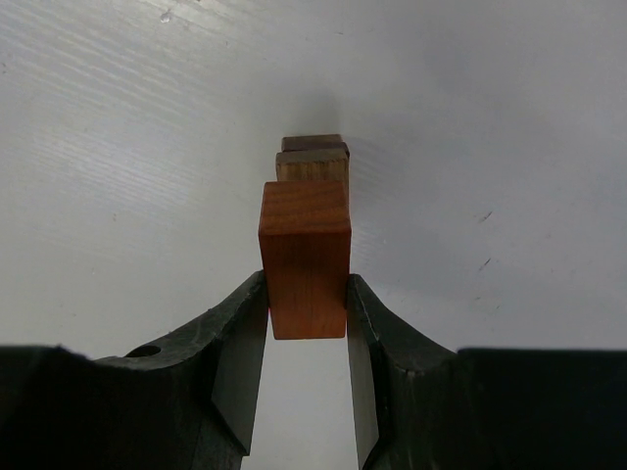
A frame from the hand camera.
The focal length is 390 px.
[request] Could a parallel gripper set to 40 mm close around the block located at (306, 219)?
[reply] Yes.
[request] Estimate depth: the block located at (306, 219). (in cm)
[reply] I'd estimate 12.7 cm.
